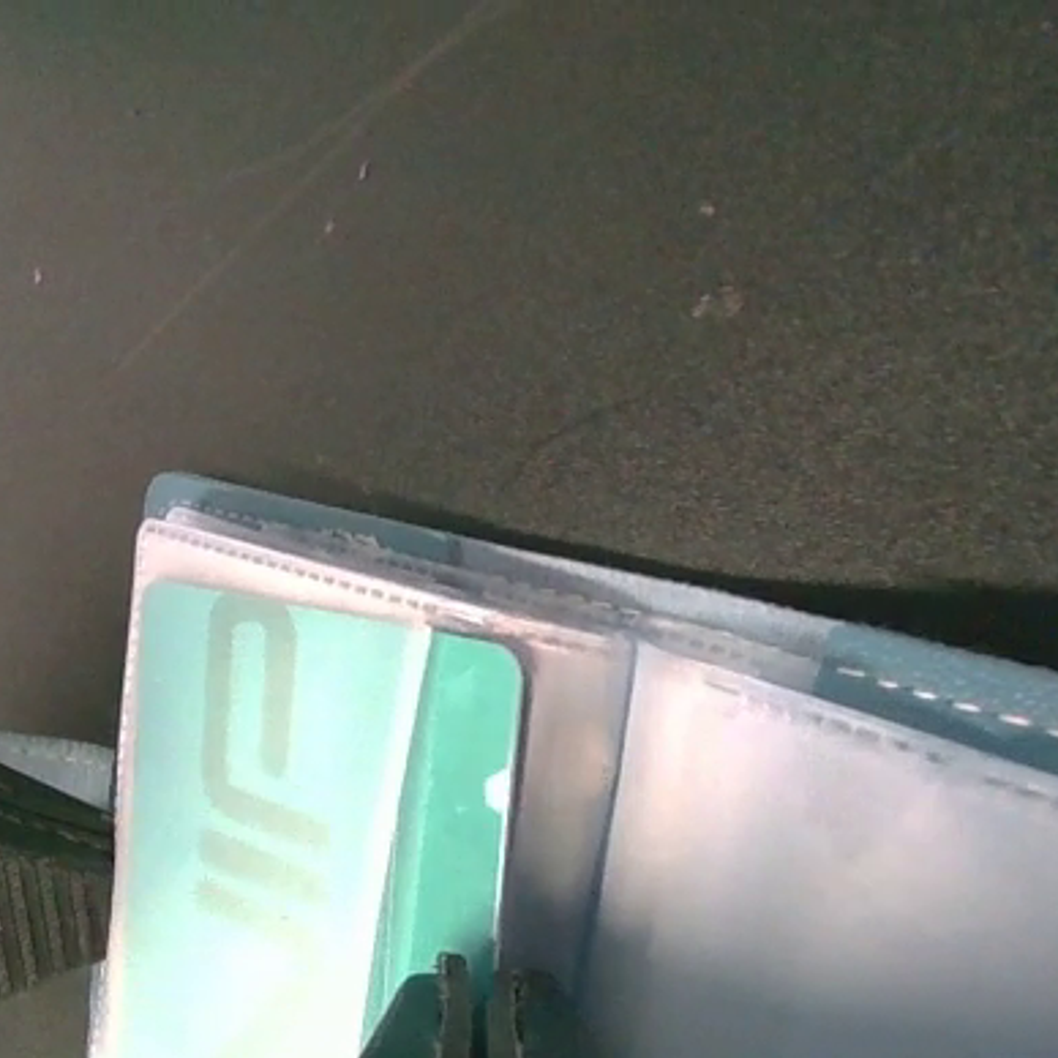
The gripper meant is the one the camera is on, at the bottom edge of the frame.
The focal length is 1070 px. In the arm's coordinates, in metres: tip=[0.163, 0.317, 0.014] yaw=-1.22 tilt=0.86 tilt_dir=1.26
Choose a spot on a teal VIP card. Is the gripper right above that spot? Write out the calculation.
Teal VIP card: at (317, 762)
Where the gripper would land: (480, 1029)
Offset right in the image ~ -0.018 m
Offset up in the image ~ 0.024 m
Image right, in the arm's axes = (cos(yaw), sin(yaw)) = (cos(-1.22), sin(-1.22)) = (0.344, -0.939)
Image up, in the arm's axes = (-sin(yaw), cos(yaw)) = (0.939, 0.344)
Move = offset right * image right + offset up * image up = -0.018 * (0.344, -0.939) + 0.024 * (0.939, 0.344) = (0.016, 0.025) m
Goal = tip + move = (0.163, 0.317) + (0.016, 0.025) = (0.179, 0.342) m
Distance to move = sqrt(0.016**2 + 0.025**2) = 0.030 m
Lined up (within 0.02 m)? 0.030 >= 0.02, so no
